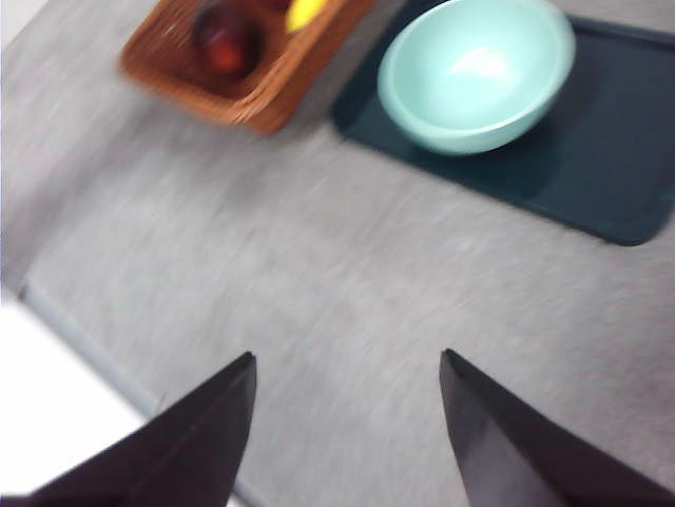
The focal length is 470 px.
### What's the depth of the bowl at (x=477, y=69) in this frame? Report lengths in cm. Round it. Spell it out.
Thirty-seven centimetres.

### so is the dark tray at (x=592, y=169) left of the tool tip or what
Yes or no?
No.

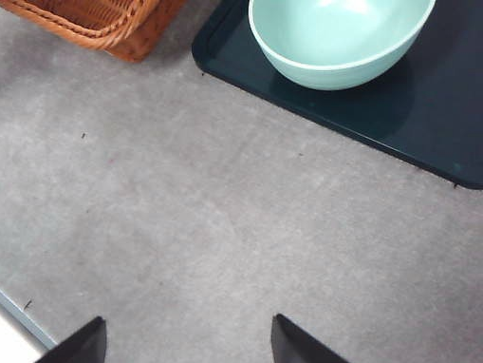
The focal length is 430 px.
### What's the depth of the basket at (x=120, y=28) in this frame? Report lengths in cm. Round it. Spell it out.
Thirty-four centimetres.

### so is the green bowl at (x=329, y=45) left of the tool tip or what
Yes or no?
No.

